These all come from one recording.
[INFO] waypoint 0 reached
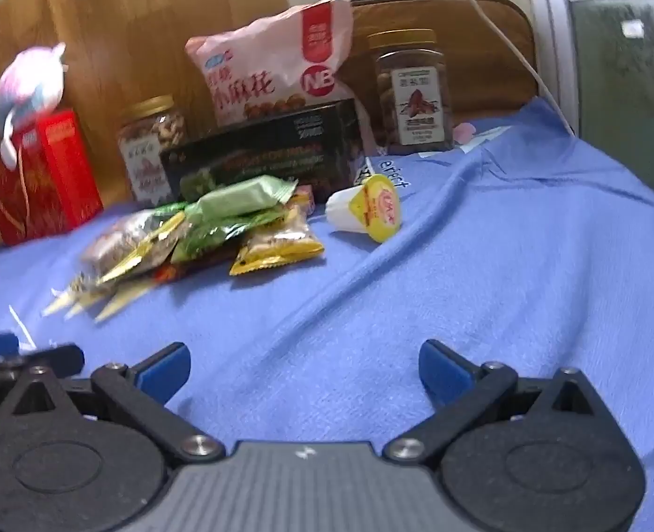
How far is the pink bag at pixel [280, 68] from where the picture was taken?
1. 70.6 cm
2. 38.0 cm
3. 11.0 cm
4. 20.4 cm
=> 2. 38.0 cm
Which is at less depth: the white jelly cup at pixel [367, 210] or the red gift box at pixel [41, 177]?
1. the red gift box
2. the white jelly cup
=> 2. the white jelly cup
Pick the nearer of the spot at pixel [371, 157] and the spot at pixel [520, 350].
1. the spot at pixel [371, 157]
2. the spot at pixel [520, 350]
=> 2. the spot at pixel [520, 350]
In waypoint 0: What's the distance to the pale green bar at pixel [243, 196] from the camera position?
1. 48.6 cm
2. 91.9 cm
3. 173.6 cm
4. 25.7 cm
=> 4. 25.7 cm
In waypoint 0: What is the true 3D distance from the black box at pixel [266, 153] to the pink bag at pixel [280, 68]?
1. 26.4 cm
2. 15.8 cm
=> 2. 15.8 cm
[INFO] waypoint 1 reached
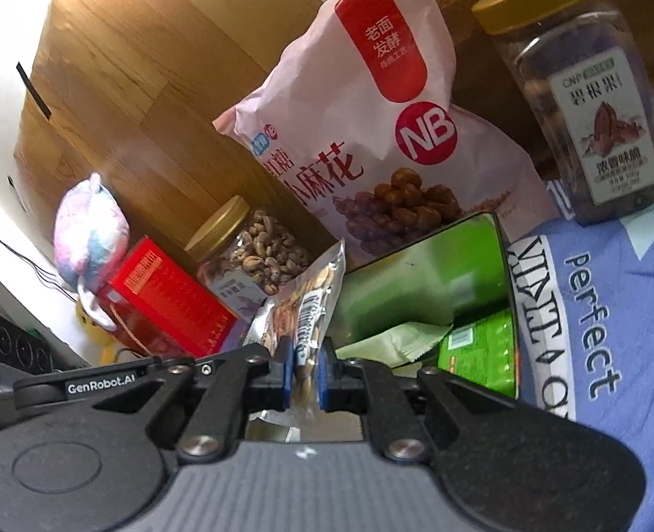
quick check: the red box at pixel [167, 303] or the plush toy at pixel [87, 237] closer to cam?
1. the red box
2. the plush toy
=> 2. the plush toy
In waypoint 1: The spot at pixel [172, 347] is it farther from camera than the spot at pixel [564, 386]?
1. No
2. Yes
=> 2. Yes
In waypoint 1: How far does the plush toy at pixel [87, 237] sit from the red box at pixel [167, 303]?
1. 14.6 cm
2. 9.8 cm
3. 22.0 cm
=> 1. 14.6 cm
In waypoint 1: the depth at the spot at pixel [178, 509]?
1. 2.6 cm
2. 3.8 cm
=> 2. 3.8 cm
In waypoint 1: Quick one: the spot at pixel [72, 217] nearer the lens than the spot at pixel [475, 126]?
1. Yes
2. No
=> 2. No
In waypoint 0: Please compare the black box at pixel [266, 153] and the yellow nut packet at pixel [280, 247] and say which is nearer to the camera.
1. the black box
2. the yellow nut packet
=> 2. the yellow nut packet
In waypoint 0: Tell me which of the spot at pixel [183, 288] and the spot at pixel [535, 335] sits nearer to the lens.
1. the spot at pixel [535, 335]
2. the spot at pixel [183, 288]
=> 1. the spot at pixel [535, 335]
